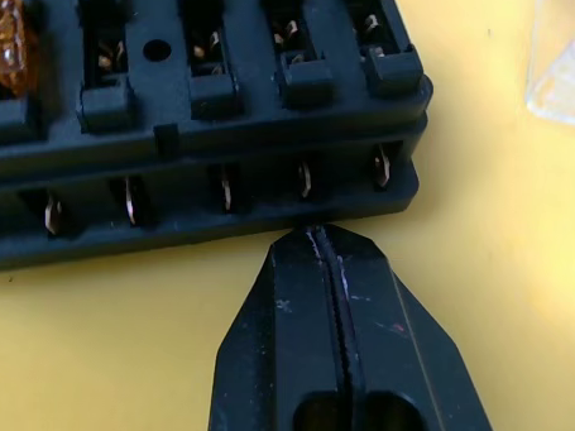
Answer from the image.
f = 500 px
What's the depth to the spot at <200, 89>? 7.7 cm
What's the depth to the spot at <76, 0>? 8.2 cm
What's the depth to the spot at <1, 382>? 8.7 cm
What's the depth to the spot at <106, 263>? 9.6 cm
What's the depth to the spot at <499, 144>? 11.2 cm
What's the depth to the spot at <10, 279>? 9.4 cm
